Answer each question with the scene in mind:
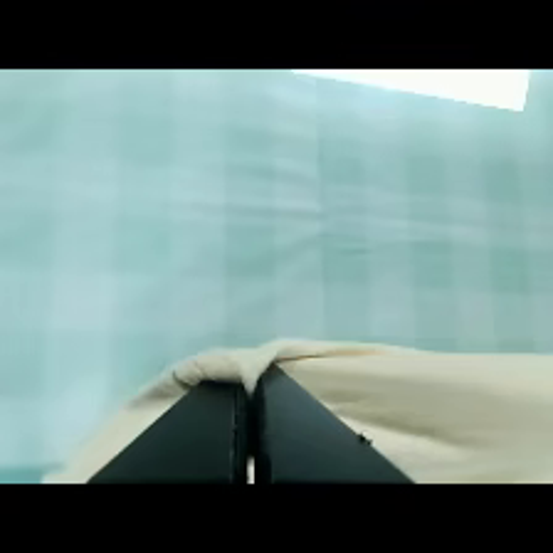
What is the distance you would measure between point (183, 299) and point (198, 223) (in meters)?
0.056

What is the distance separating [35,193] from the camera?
1.270ft

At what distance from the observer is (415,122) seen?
1.642ft

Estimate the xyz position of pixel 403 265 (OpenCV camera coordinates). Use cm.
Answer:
(11.6, -1.6, 47.2)

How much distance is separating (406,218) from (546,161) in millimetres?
166

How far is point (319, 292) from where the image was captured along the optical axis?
443mm

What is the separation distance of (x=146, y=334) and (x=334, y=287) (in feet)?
0.478

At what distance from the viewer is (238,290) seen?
1.378ft

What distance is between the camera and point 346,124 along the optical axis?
477 mm

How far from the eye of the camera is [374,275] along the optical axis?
1.513 feet

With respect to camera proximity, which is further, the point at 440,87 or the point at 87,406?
the point at 440,87

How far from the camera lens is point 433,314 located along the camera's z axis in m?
0.472

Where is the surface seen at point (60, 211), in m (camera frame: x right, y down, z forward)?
(-0.130, -0.049, 0.390)

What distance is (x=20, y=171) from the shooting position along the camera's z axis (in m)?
0.387

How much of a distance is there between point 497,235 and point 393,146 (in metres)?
0.119

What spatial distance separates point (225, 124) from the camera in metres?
0.443

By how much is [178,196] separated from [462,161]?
9.89 inches

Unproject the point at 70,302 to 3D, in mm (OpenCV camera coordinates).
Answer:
(-120, 10, 380)

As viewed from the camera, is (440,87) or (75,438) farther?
(440,87)

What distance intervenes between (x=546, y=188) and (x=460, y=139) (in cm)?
9.6
